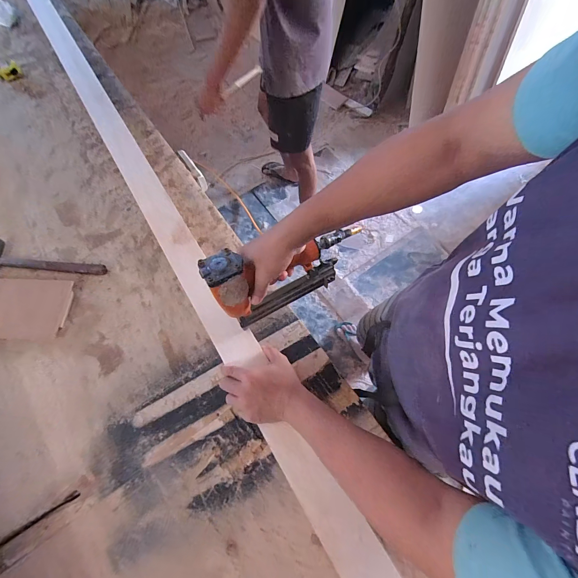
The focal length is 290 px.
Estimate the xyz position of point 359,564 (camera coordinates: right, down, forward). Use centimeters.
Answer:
(10.5, 40.7, 42.3)

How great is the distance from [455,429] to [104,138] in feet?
3.174

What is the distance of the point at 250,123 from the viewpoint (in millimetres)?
2182

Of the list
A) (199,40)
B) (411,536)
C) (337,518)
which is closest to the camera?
(411,536)

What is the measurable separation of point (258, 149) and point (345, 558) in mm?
2131

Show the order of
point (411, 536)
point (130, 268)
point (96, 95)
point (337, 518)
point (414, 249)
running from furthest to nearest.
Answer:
point (414, 249) > point (96, 95) > point (130, 268) > point (337, 518) > point (411, 536)

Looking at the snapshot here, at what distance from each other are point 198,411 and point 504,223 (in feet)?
1.782

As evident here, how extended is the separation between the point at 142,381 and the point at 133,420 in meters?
0.069

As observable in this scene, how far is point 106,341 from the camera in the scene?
592 millimetres

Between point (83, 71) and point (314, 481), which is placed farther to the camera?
point (83, 71)

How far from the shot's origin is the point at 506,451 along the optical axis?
20.4 centimetres

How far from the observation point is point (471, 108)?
0.307 meters

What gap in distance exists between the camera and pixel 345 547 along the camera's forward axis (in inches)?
16.86

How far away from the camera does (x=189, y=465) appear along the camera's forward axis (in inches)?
19.90

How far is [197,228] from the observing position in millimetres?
706

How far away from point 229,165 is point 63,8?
1.013m

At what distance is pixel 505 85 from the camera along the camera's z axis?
0.942 ft

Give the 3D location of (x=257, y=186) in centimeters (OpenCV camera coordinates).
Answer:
(-19.9, -64.5, 180.1)

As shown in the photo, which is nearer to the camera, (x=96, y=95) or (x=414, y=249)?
(x=96, y=95)

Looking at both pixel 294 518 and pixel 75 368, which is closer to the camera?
pixel 294 518

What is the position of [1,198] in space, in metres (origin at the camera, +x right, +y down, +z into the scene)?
(-0.741, -0.234, 0.737)

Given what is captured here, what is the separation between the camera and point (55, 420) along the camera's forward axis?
0.536m

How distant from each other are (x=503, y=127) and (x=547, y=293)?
0.212 meters
